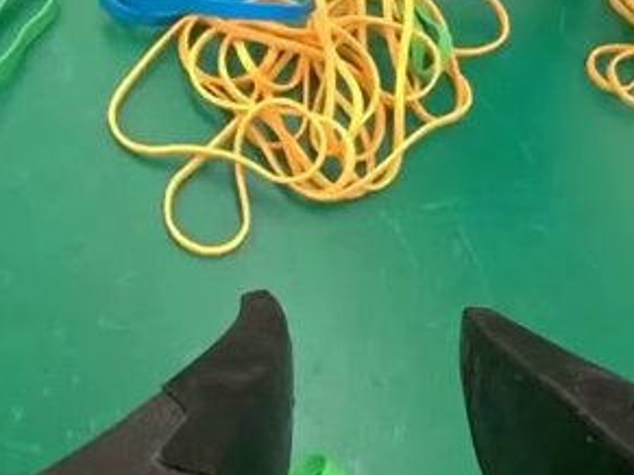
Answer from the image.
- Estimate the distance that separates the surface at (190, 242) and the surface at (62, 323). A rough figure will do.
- 4 centimeters
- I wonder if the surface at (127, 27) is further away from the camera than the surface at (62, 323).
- yes
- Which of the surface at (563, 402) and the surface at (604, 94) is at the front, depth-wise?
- the surface at (563, 402)
